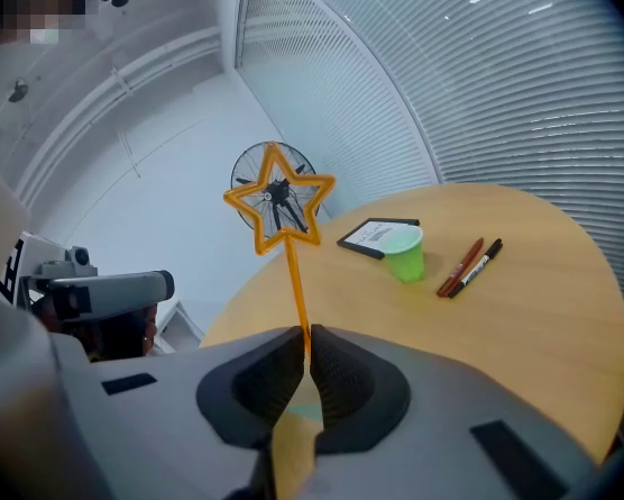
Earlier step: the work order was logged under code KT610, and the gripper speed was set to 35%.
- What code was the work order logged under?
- Code KT610
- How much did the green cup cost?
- The photo doesn't show what the cup cost, so I can't tell.
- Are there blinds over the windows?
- Yes, the windows are covered with blinds.
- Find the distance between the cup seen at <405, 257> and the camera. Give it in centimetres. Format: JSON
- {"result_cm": 23.3}
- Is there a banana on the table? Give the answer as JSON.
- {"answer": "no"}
